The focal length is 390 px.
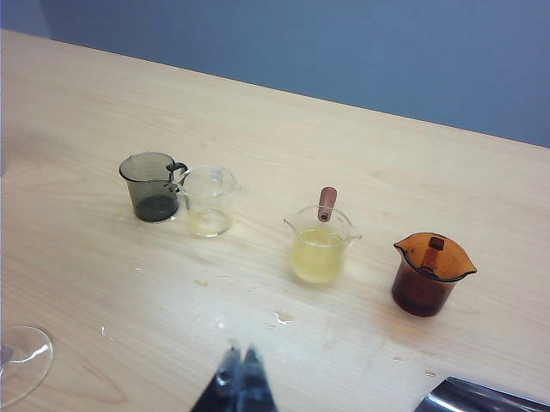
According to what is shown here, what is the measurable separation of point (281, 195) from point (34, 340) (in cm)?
30.2

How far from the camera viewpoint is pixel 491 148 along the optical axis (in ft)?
2.049

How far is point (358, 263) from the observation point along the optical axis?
427 millimetres

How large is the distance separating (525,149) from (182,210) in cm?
54.2

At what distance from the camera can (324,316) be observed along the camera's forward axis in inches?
14.67

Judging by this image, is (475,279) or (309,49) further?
(309,49)

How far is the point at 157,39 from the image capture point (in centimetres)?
78.2

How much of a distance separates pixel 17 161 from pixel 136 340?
1.133ft

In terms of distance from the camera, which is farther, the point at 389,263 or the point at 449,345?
the point at 389,263

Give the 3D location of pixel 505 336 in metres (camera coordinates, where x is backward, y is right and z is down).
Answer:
(-0.367, 0.211, 0.124)

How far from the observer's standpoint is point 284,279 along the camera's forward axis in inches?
15.89

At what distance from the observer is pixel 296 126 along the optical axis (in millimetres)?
646

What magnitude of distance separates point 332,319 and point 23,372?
0.264 metres

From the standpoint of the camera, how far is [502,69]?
1.959 feet

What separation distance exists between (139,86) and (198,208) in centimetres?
37.0

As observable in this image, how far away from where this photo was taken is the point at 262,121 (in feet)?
2.141

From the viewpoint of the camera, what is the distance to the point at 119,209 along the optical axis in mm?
471

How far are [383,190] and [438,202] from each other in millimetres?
71

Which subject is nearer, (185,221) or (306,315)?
(306,315)

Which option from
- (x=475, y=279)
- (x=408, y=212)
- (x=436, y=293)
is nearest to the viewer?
(x=436, y=293)

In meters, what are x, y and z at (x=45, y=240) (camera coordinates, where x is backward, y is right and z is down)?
(-0.426, -0.253, 0.039)

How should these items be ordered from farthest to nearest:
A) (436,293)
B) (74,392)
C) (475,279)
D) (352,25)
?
(352,25) → (475,279) → (436,293) → (74,392)

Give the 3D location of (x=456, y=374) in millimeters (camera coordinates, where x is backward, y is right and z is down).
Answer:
(-336, 151, 146)
